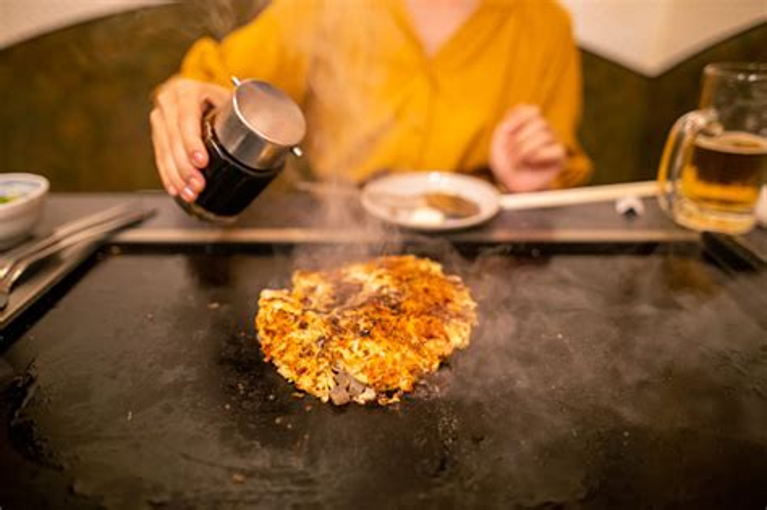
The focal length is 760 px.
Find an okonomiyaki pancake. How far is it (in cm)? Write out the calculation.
Pixel: (364, 327)
Edge pixels: (261, 344), (474, 310)
Apparent span = sqrt((474 - 261)**2 + (344 - 310)**2) = 216 px
Actual span ~ 18.3 cm
Depth = focal length * actual span / apparent span = 760 * 18.3 / 216 = 64.4 cm
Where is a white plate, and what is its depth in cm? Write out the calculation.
Pixel: (426, 212)
Edge pixels: (361, 198), (499, 201)
Apparent span = sqrt((499 - 361)**2 + (201 - 198)**2) = 138 px
Actual span ~ 15.7 cm
Depth = focal length * actual span / apparent span = 760 * 15.7 / 138 = 86.5 cm
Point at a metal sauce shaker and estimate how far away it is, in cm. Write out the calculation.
Pixel: (245, 148)
Edge pixels: (206, 219), (277, 89)
Apparent span = sqrt((277 - 206)**2 + (219 - 89)**2) = 148 px
Actual span ~ 13.0 cm
Depth = focal length * actual span / apparent span = 760 * 13.0 / 148 = 66.8 cm
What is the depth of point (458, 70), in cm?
101.9
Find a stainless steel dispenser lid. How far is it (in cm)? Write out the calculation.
Pixel: (259, 125)
Edge pixels: (225, 104), (296, 144)
Apparent span = sqrt((296 - 225)**2 + (144 - 104)**2) = 81 px
Actual span ~ 7.1 cm
Depth = focal length * actual span / apparent span = 760 * 7.1 / 81 = 66.6 cm
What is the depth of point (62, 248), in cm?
73.6
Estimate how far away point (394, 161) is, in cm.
101.0
